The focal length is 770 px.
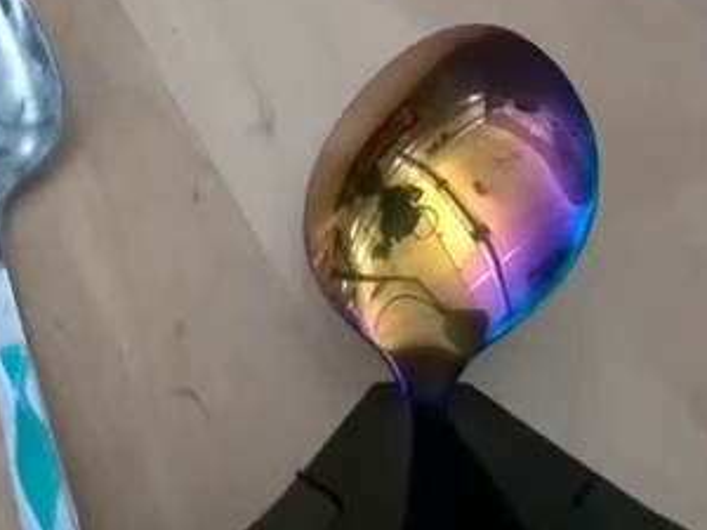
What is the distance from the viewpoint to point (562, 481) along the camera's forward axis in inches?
2.86

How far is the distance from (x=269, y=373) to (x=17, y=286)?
1.69 inches

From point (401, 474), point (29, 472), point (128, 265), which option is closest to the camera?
point (401, 474)

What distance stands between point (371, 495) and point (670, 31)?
11.9 centimetres

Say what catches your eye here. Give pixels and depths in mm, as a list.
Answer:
- iridescent spoon (453, 189): 103 mm

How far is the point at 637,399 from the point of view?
119mm

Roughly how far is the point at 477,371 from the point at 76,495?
6.3 cm

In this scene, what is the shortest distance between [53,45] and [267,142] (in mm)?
44

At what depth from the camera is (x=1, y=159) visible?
0.121m

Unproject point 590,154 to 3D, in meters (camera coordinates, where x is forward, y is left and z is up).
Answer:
(0.108, -0.033, 0.016)

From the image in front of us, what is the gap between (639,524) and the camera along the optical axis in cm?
6.4

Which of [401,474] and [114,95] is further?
[114,95]

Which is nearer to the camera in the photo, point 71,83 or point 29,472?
point 29,472

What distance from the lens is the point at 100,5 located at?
0.142m

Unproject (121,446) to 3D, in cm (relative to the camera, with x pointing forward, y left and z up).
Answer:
(11.2, 3.4, -2.7)

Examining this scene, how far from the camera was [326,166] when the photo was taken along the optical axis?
4.39 inches

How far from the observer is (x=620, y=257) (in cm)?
12.9

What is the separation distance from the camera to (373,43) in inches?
5.62
